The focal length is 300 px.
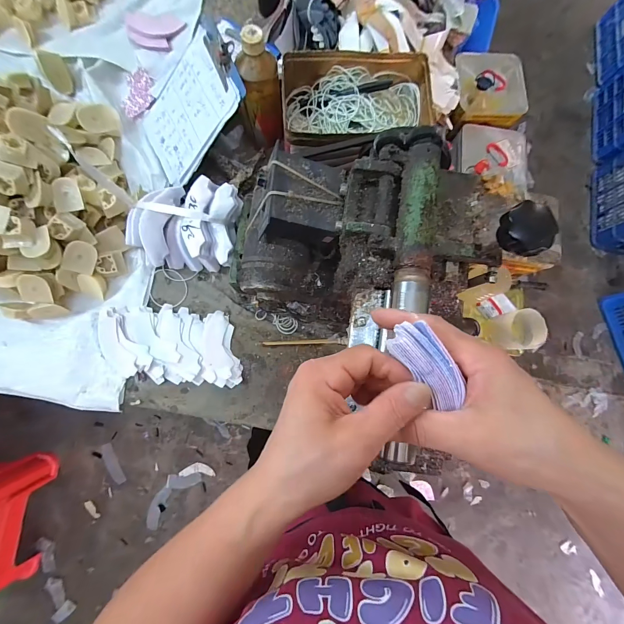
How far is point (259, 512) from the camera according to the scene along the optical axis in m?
0.175

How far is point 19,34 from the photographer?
1.852ft

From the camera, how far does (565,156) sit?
1.461 metres

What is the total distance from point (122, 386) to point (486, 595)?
529 mm

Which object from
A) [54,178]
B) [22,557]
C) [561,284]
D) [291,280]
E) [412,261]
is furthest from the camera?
[561,284]

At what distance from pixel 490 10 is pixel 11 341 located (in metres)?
1.976

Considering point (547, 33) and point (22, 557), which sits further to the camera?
point (547, 33)

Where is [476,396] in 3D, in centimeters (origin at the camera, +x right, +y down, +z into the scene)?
(9.8, 5.0, 18.0)

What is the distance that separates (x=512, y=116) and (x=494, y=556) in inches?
62.75

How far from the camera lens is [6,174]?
43.1 centimetres

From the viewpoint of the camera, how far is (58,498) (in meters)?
1.088

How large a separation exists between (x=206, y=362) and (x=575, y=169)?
186.5cm

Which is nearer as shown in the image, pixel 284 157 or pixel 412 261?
pixel 412 261

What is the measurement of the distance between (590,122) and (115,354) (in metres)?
2.082

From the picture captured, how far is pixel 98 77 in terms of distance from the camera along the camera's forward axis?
22.32 inches

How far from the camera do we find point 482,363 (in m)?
0.183

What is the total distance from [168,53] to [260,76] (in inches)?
11.95

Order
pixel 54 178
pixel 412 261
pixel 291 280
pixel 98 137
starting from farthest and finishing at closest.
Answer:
pixel 98 137 > pixel 54 178 > pixel 291 280 > pixel 412 261

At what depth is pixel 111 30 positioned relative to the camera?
59.1cm

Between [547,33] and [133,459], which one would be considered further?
[547,33]

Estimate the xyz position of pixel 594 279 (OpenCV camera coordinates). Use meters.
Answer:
(1.270, -0.145, 1.363)

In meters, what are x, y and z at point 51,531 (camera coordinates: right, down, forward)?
(-0.923, 0.778, 1.075)

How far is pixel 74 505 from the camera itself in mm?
1113
